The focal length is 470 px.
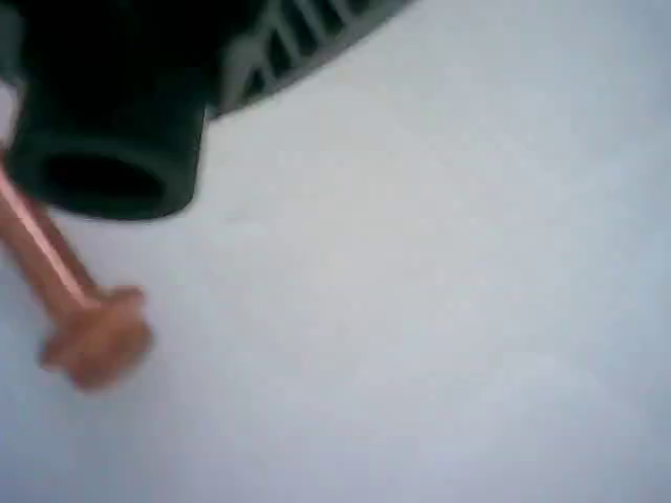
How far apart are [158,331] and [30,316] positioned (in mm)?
61

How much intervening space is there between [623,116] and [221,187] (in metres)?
0.188

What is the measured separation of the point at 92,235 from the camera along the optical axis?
222mm

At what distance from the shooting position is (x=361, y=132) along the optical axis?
0.218m

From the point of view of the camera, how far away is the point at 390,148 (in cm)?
21.9

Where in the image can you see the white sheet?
[440, 294]

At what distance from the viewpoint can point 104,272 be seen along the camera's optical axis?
22.5 cm

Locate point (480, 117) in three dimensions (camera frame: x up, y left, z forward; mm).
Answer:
(58, -69, 219)

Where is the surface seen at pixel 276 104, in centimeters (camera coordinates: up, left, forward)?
(6.3, 2.4, 21.4)

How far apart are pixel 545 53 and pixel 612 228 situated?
89 millimetres

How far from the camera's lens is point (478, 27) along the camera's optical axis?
0.695 ft

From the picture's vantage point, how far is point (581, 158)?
0.224 meters

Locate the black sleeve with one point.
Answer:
(110, 147)

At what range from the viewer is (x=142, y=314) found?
22.7 centimetres

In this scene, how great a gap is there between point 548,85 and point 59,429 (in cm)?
28.7

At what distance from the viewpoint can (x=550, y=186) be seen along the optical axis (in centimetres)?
22.5

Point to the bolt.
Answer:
(62, 282)
